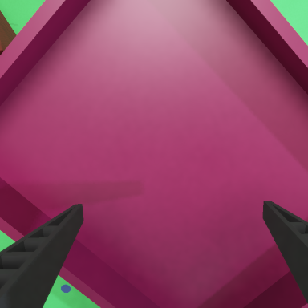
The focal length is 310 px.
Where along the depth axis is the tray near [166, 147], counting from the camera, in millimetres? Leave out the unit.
197
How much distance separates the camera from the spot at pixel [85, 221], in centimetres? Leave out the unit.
21.2
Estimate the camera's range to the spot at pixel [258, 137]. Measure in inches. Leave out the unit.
7.6
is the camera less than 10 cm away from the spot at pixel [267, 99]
no
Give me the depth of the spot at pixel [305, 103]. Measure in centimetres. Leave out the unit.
18.8
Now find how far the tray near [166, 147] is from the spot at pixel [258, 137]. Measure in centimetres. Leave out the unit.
5.9
